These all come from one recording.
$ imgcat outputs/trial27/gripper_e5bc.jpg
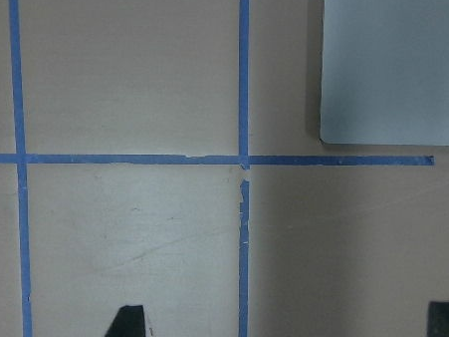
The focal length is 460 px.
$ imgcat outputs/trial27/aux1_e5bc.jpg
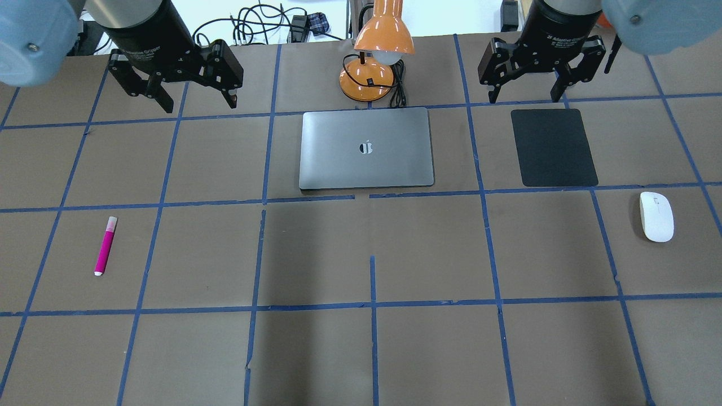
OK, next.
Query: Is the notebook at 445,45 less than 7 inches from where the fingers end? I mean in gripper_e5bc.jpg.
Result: no
